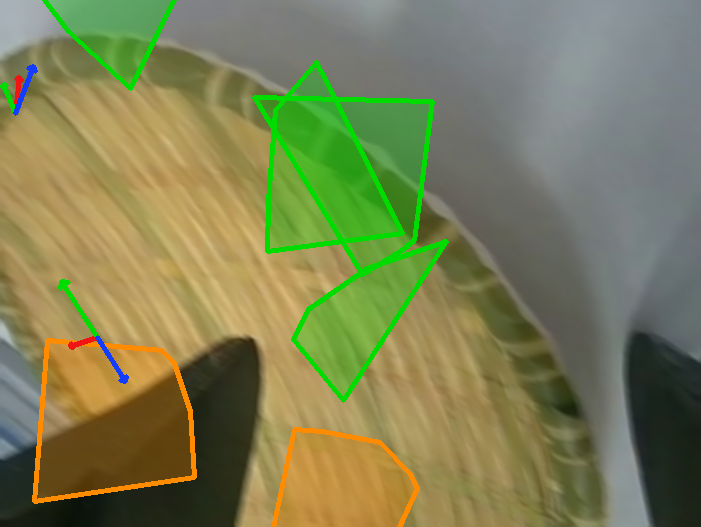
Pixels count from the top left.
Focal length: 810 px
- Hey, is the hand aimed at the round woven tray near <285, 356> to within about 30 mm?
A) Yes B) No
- B
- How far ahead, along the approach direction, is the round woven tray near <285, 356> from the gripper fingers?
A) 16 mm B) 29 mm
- A
